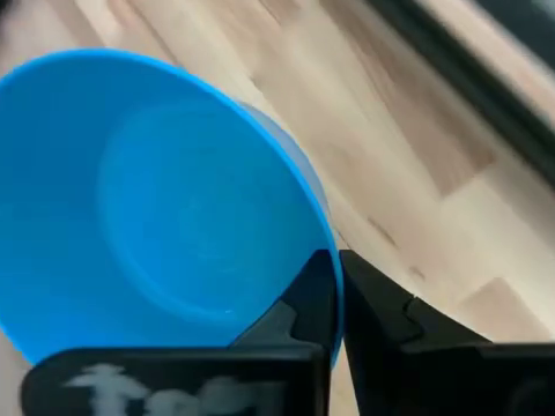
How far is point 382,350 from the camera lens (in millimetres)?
64

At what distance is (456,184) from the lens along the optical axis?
0.219m

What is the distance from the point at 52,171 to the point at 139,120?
3.5 cm

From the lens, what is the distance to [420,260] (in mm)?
226

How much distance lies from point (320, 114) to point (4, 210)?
188 mm

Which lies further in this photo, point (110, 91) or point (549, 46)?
point (549, 46)

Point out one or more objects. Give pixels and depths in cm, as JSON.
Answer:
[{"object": "bowl", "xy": [148, 201], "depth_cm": 15.4}, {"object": "wooden table", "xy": [424, 151], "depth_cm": 22.8}]

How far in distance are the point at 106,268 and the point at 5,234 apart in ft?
0.119

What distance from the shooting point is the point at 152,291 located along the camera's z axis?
0.160 m

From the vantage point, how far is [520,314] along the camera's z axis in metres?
0.200

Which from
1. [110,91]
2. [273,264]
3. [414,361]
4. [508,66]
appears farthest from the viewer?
[508,66]

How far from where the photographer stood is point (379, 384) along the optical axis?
6.7cm

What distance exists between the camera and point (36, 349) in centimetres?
13.1

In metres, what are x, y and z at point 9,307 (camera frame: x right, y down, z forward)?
(-0.088, 0.033, 0.131)

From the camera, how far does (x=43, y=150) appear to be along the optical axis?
0.131m

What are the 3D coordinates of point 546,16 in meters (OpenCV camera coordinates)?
(0.159, -0.113, 0.208)

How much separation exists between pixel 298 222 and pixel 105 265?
82 millimetres

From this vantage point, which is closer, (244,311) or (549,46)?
(244,311)
